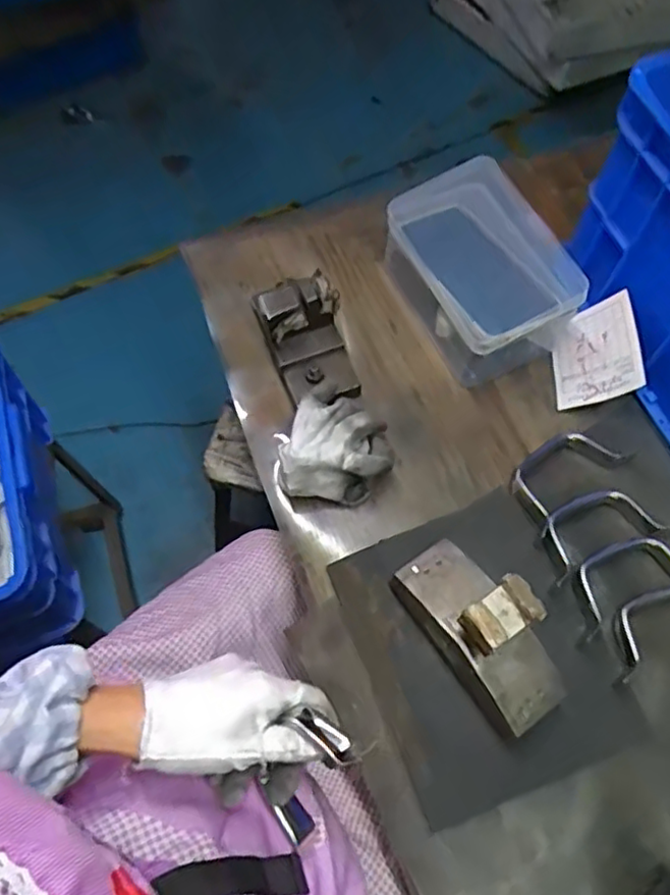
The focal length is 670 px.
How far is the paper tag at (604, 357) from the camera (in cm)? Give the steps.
Edges: (587, 308), (606, 401)
True span ≈ 8.8 cm
Apparent span = √((606 − 587)² + (401 − 308)²) = 95 px
Distance = focal length × true span / apparent span = 670 × 8.8 / 95 = 62.1 cm
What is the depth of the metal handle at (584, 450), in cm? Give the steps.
Edges: (534, 522), (626, 455)
True span ≈ 9.8 cm
Apparent span = √((626 − 534)² + (522 − 455)²) = 114 px
Distance = focal length × true span / apparent span = 670 × 9.8 / 114 = 57.6 cm
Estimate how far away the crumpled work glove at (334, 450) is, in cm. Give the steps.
Edges: (364, 408), (288, 496)
True span ≈ 9.8 cm
Apparent span = √((364 − 288)² + (496 − 408)²) = 116 px
Distance = focal length × true span / apparent span = 670 × 9.8 / 116 = 56.6 cm
